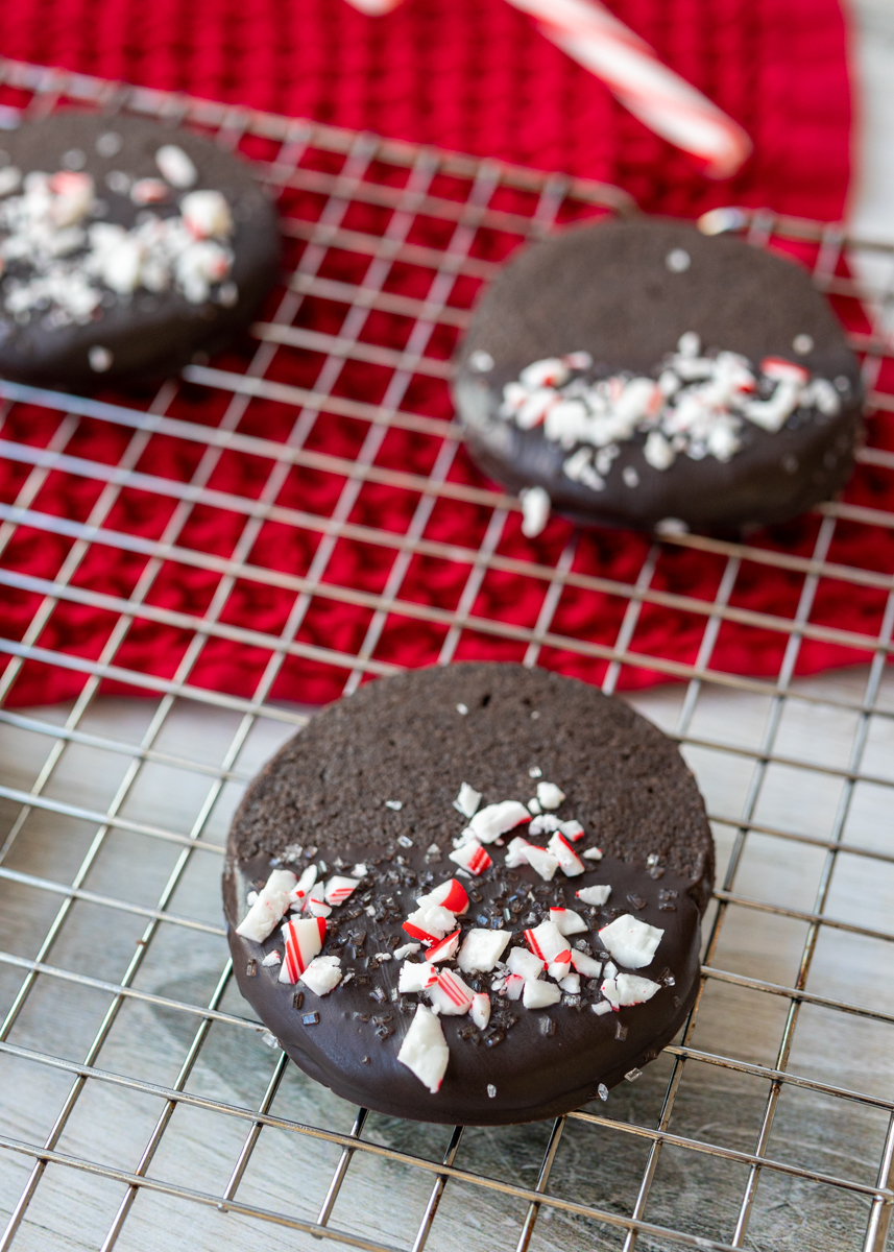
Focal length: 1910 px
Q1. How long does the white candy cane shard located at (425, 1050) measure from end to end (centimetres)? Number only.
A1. 1.1

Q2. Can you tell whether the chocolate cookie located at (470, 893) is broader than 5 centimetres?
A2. Yep

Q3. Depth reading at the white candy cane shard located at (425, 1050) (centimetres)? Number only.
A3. 23.7

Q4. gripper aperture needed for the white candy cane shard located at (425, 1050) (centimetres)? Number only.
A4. 0.6

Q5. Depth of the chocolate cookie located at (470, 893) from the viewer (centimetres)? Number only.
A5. 25.0

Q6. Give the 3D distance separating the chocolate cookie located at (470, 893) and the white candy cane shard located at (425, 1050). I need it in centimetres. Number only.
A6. 2.3

